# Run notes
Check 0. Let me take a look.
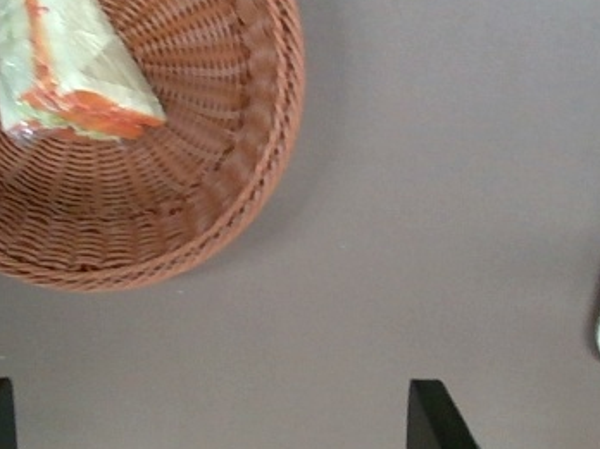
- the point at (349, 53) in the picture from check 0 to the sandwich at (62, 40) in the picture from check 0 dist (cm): 19.4
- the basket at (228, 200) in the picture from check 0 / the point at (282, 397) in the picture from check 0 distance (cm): 19.0
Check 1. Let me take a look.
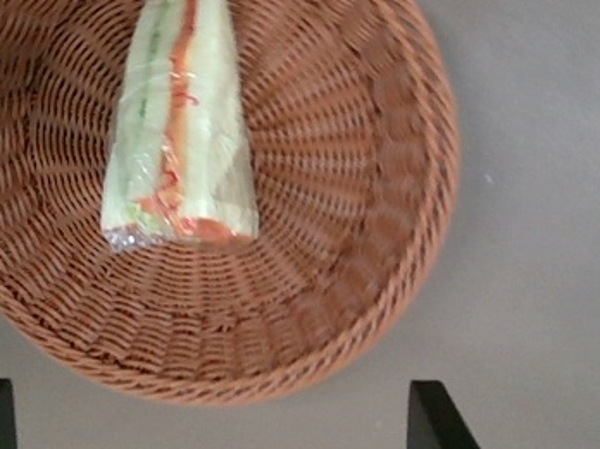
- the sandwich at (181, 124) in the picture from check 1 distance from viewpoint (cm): 30.7
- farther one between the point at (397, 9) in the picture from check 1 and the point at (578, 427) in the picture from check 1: point at (578, 427) in the picture from check 1
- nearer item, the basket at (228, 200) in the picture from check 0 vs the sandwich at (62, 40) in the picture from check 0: sandwich
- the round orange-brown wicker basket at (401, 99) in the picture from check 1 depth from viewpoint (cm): 35.7
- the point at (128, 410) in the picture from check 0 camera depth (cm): 54.9
